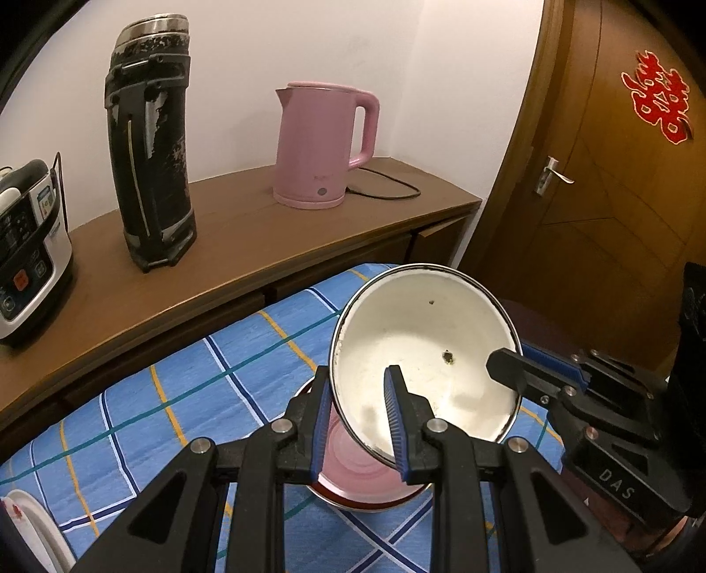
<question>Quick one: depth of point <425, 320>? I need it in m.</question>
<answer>0.160m from the camera.</answer>
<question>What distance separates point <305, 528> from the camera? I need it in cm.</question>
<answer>Close to 16.8cm.</answer>
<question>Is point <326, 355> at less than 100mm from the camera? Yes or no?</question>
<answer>no</answer>
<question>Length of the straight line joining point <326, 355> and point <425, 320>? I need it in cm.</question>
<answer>About 16.8cm apart.</answer>
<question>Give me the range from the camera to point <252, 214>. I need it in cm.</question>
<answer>Approximately 42.1cm.</answer>
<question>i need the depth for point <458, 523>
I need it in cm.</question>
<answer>It's roughly 4.1cm from the lens.</answer>
